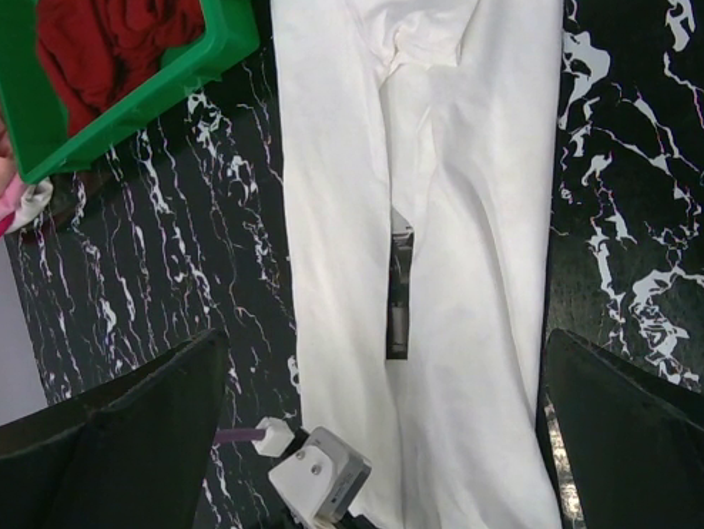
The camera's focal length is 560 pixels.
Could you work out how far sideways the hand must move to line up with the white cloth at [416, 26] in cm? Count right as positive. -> 2.0
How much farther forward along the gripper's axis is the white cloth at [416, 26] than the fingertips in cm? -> 29.4
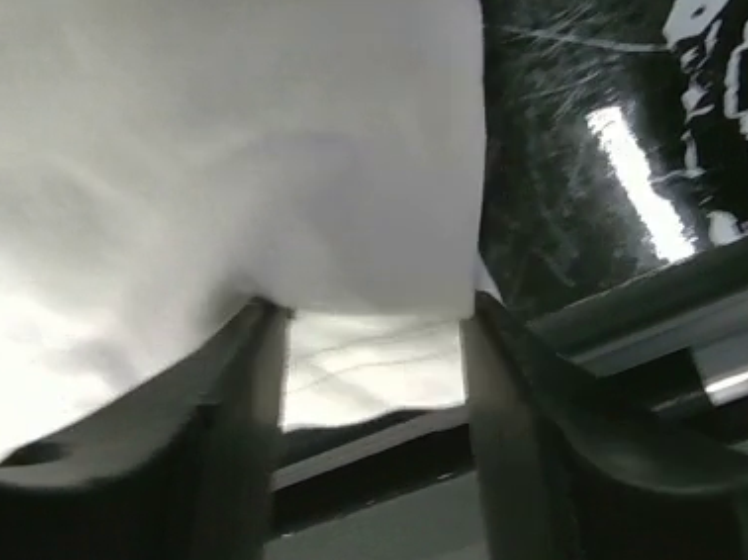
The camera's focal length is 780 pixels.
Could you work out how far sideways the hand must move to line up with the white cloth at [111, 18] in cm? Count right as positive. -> -3.7
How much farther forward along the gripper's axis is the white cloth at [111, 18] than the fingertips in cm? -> 1.1
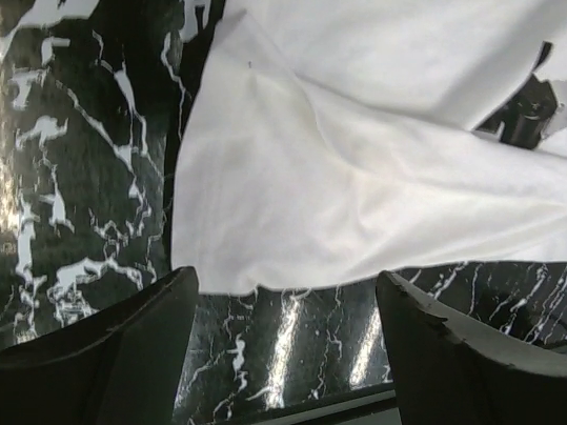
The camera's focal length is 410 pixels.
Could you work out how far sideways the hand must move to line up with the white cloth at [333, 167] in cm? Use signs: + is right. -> 2.6
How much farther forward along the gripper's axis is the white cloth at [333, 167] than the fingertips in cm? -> 10.4
